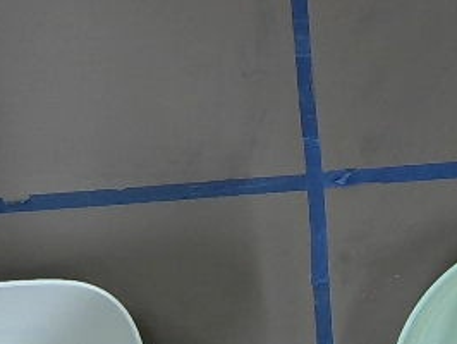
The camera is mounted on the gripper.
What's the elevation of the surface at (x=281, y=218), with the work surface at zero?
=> 0 mm
